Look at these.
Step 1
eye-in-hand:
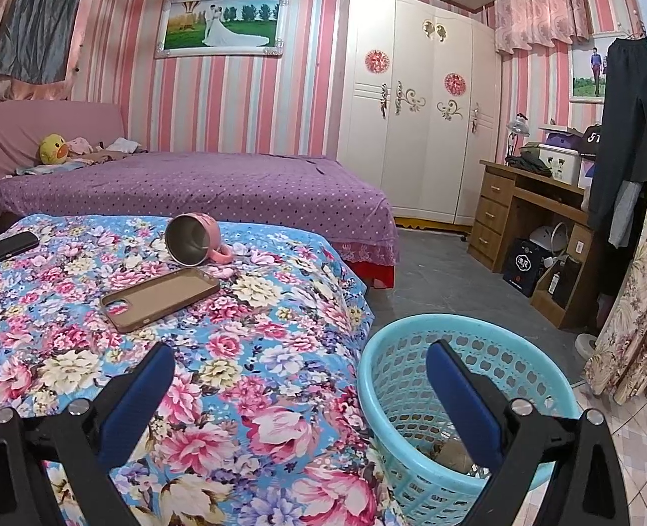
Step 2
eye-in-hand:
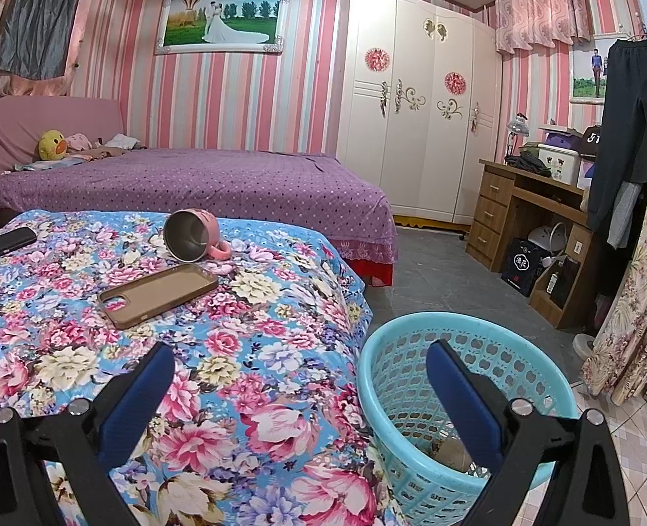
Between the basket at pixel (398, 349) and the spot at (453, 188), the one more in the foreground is the basket at pixel (398, 349).
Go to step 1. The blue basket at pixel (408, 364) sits 0.37 metres from the camera.
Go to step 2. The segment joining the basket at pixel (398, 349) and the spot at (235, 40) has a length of 3.17 metres.
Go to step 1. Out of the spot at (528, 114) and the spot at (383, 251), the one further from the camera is the spot at (528, 114).
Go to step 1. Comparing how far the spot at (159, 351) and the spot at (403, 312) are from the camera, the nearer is the spot at (159, 351).
